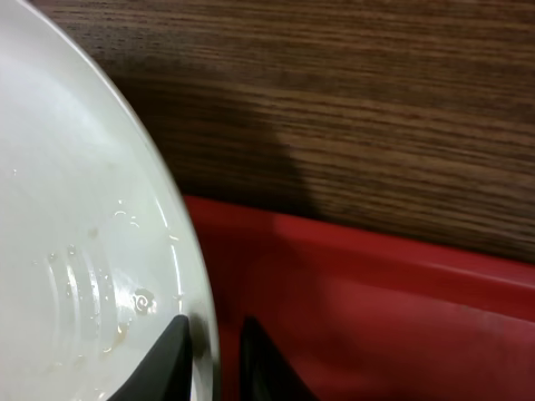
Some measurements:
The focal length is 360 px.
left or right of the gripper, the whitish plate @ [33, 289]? It's left for the whitish plate @ [33, 289].
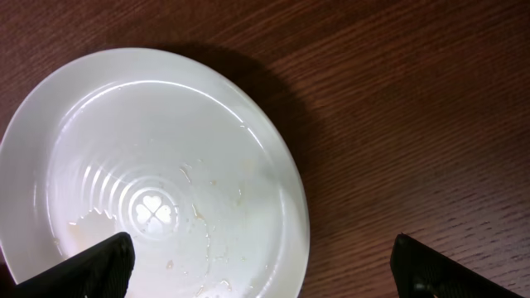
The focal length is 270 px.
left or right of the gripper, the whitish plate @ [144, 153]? It's left for the whitish plate @ [144, 153].
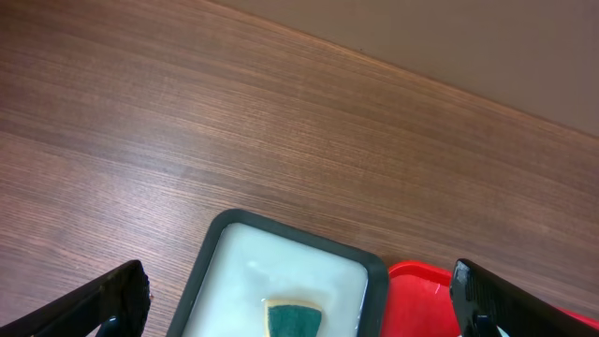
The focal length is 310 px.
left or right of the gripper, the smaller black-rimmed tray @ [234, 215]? It's left for the smaller black-rimmed tray @ [234, 215].
